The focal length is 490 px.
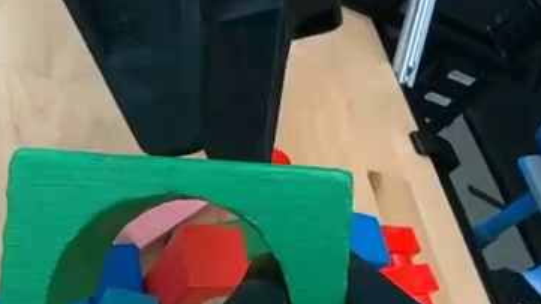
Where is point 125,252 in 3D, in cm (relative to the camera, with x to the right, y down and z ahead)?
(-7.2, 5.0, 23.3)

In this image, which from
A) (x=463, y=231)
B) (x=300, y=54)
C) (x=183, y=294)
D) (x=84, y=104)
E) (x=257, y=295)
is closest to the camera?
(x=257, y=295)

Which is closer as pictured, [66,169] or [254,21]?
[66,169]

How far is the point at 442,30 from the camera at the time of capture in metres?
0.637

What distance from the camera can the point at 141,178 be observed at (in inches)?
3.23

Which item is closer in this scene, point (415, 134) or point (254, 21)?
point (254, 21)

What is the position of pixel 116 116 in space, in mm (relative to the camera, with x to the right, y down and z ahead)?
(-97, -22, 304)

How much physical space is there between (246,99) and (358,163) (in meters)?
0.283

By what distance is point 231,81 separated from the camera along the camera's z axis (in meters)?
0.135

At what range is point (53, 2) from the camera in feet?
1.116

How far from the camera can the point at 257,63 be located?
0.134m

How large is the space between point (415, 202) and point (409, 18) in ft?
0.769

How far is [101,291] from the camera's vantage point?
0.213 meters

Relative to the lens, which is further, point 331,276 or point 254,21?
point 254,21

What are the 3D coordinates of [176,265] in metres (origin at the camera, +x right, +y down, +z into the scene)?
(-0.040, 0.048, 0.200)

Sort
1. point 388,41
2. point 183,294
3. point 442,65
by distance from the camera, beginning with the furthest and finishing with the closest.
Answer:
point 442,65 > point 388,41 > point 183,294

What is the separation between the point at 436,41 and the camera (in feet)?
2.108

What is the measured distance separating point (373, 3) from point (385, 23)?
0.092ft

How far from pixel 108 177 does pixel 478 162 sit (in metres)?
2.550

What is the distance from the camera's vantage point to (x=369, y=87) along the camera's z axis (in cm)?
49.3

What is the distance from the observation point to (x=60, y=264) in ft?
0.269

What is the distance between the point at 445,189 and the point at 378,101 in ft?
0.350

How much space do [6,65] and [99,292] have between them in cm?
15.8
